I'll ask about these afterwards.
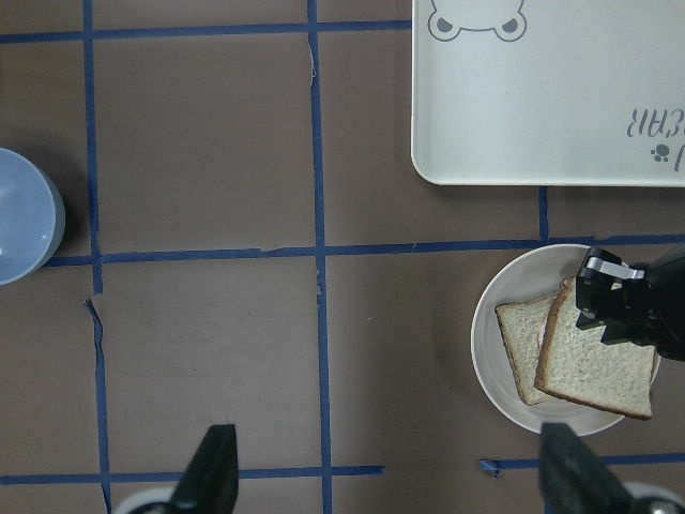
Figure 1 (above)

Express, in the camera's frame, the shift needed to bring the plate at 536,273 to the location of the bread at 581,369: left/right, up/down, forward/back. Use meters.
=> right: 0.027 m, then down: 0.092 m, then back: 0.044 m
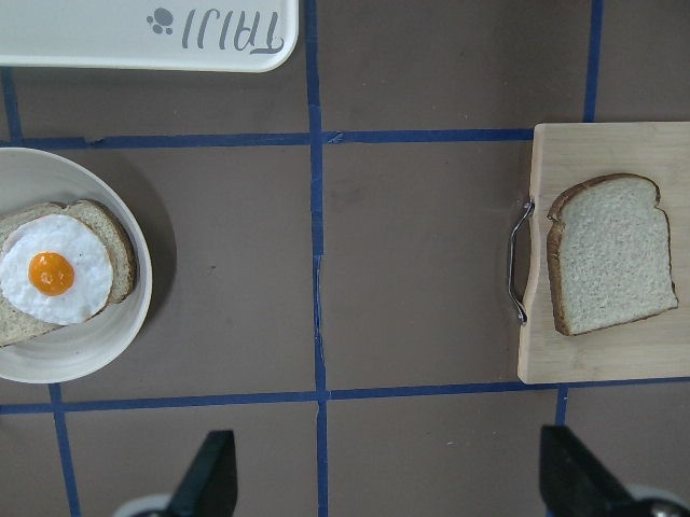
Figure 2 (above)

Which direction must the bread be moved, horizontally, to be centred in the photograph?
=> left
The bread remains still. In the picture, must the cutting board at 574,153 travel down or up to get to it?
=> down
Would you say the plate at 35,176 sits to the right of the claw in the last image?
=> nope
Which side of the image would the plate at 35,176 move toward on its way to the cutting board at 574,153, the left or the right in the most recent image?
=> right
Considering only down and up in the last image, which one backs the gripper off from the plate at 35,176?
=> down
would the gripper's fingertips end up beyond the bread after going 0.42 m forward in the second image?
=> yep
